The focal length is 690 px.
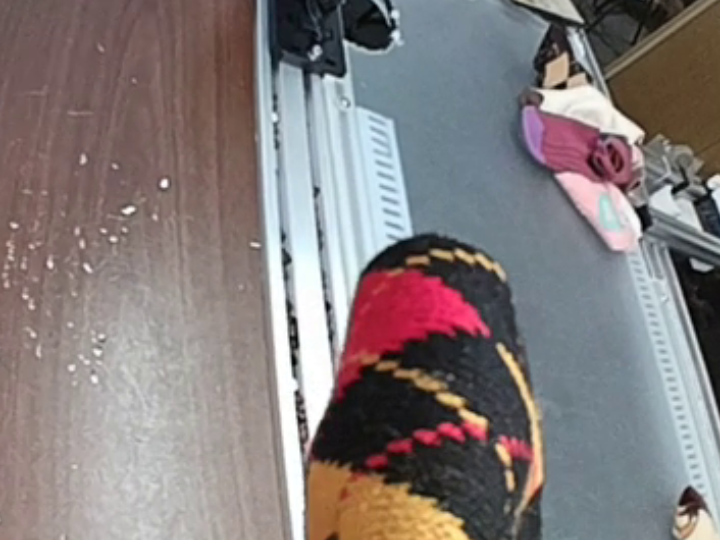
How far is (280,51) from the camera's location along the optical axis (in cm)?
51.6

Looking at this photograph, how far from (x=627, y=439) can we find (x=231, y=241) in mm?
401

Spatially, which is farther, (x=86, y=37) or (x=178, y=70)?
(x=178, y=70)

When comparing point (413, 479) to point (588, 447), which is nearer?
point (413, 479)

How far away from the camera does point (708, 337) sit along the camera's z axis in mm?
1021

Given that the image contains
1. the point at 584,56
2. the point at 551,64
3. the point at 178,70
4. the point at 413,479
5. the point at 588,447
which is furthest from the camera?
the point at 584,56

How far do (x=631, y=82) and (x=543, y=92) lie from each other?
2.48 meters

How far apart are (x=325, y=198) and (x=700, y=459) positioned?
49.1 centimetres

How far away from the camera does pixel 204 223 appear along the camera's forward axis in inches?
16.35

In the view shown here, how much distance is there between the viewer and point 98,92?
0.40 m

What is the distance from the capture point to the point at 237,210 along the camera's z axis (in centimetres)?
43.5

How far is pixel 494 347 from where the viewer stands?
10.2 centimetres

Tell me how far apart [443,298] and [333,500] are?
0.04 meters

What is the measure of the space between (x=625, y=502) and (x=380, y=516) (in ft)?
1.78

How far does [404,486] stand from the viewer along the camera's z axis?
0.269 feet

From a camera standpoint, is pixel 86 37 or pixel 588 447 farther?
pixel 588 447

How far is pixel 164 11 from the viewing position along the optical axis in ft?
1.53

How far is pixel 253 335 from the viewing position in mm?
402

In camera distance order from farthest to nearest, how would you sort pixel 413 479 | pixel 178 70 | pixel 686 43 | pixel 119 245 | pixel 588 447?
1. pixel 686 43
2. pixel 588 447
3. pixel 178 70
4. pixel 119 245
5. pixel 413 479

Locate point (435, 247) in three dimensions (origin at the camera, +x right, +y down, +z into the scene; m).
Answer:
(0.013, -0.004, 0.115)

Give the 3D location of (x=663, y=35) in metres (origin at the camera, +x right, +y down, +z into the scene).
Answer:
(1.368, -1.046, 2.760)

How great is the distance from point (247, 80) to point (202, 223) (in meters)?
0.14

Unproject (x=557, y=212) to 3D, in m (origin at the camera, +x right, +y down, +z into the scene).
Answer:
(0.201, -0.057, 0.677)
